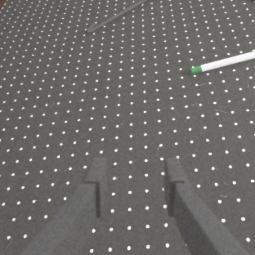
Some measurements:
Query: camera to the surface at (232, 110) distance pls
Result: approximately 305 mm
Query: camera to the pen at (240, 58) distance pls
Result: approximately 341 mm
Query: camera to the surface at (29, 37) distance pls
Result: approximately 496 mm
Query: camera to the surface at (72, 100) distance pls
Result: approximately 373 mm
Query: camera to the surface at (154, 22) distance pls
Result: approximately 442 mm
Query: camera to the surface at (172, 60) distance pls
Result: approximately 378 mm
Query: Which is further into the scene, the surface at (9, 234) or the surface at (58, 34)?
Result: the surface at (58, 34)
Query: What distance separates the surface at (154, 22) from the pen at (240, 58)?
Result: approximately 167 mm
